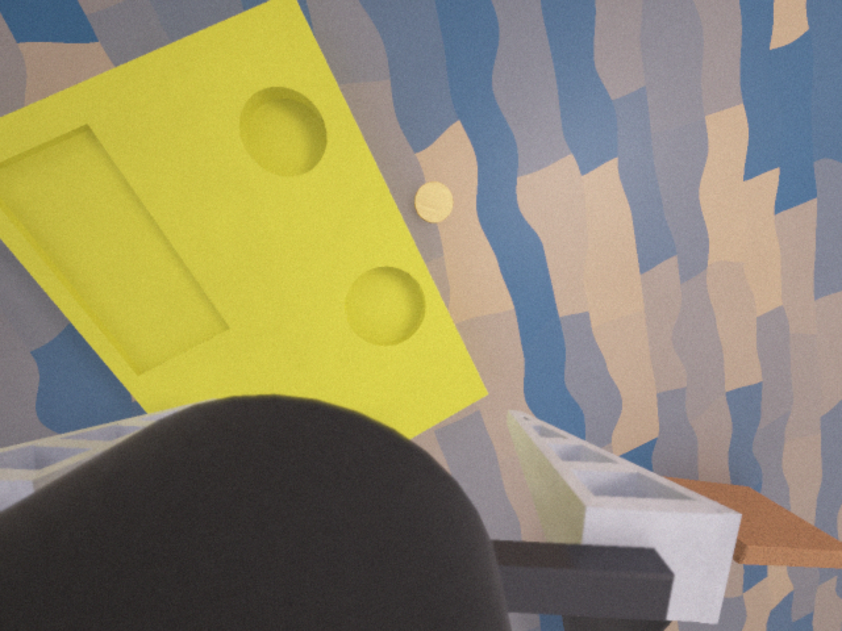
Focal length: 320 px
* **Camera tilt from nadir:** 15 deg
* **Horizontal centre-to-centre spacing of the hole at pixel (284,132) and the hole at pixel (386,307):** 3.1 inches
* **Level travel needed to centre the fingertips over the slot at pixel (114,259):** 4.2 inches
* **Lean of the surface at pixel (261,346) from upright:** 90 deg
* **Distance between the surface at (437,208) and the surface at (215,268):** 3.9 inches
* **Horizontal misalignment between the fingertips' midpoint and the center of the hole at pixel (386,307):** 1.3 inches
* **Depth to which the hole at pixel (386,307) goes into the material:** 0.3 inches
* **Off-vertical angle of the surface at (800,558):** 89 deg
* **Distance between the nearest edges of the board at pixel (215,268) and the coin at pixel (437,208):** 0.4 inches
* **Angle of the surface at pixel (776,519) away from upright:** 0 deg
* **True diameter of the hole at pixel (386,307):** 1.4 inches
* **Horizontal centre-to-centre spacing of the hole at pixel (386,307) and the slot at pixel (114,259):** 4.1 inches
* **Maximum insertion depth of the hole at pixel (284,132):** 0.4 inches
